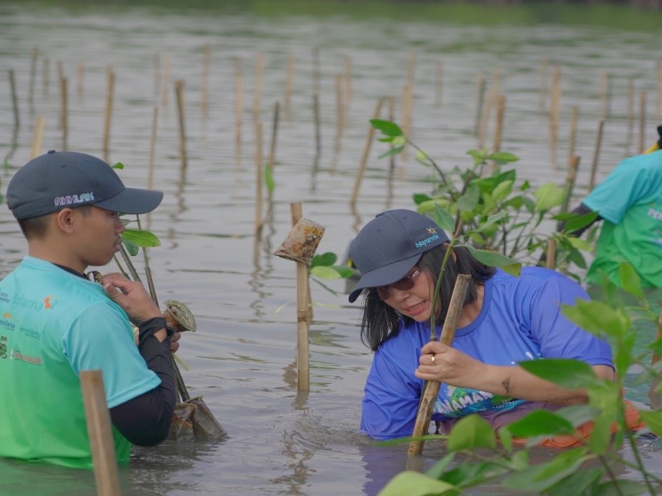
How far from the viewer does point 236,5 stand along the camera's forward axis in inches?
1680

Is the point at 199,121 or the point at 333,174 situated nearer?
the point at 333,174

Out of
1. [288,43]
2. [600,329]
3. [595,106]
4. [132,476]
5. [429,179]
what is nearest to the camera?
[600,329]

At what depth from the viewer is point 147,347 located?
3.80 meters

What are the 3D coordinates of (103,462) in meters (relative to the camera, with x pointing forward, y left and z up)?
(2.94, 0.60, -0.57)

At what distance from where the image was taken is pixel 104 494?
2984 mm

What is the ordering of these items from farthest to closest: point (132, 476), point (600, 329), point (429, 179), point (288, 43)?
1. point (288, 43)
2. point (429, 179)
3. point (132, 476)
4. point (600, 329)

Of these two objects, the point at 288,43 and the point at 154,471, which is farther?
the point at 288,43

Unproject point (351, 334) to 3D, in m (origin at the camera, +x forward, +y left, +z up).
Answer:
(7.22, -0.14, -0.57)

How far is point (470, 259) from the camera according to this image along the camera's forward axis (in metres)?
4.40

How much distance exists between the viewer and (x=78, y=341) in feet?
11.3

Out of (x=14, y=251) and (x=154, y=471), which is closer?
(x=154, y=471)

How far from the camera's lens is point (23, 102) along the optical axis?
18.3m

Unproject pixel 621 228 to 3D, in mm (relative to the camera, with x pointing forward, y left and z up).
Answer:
(7264, -1930, 132)

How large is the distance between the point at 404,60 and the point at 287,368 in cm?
2071

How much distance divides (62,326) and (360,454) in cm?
186

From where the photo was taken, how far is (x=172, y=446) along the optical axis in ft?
15.8

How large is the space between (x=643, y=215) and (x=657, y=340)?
4445 millimetres

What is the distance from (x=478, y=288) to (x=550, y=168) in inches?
387

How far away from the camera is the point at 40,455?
12.4 feet

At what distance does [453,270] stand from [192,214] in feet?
22.4

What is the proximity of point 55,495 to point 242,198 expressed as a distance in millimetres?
7885

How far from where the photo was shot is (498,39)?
32.9 meters
